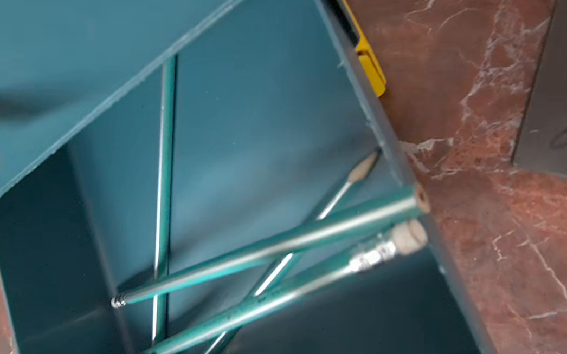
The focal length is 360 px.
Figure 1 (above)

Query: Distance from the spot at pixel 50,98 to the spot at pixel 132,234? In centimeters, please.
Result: ~11.3 centimeters
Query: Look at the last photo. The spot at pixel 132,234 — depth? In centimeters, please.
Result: 20.2 centimeters, roughly.
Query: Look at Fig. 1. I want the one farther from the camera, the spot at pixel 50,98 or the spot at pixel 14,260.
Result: The spot at pixel 14,260 is more distant.
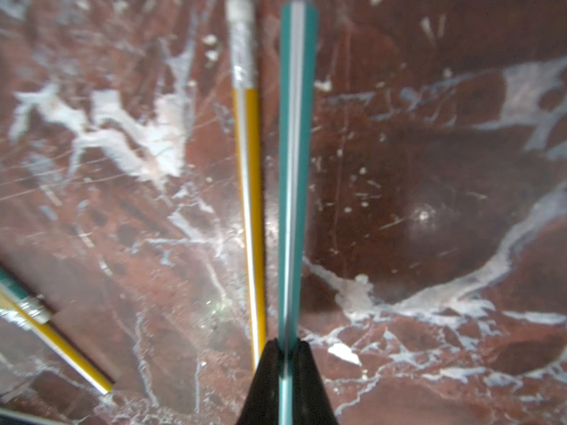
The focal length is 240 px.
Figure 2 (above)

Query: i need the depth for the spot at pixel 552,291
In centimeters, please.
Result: It's 7.8 centimeters away.
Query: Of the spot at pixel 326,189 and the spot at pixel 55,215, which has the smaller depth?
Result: The spot at pixel 326,189 is closer.
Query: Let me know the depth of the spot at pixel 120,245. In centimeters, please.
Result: Looks like 11.8 centimeters.
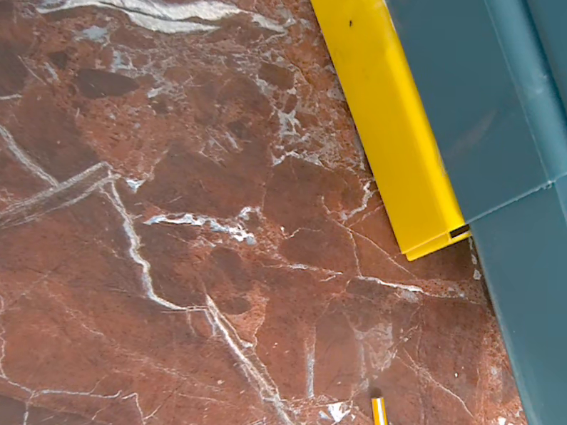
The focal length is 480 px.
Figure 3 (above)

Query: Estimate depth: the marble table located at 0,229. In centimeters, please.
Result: Depth: 26.2 centimeters.
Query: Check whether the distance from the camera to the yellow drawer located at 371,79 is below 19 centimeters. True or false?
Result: false
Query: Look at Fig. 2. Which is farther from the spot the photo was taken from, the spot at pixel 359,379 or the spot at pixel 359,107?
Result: The spot at pixel 359,379, I'd say.
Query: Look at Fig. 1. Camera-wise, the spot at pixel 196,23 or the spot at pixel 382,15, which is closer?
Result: The spot at pixel 196,23 is nearer.
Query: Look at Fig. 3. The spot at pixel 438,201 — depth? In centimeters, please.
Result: Roughly 20.9 centimeters.
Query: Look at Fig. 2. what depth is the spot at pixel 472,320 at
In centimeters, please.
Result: That's 8.9 centimeters.
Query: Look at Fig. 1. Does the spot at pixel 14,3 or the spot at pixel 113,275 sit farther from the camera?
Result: That would be the spot at pixel 113,275.
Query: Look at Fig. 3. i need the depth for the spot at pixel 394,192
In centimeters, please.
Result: 25.3 centimeters.
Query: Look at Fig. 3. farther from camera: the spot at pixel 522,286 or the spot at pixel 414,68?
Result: The spot at pixel 414,68 is the more distant one.
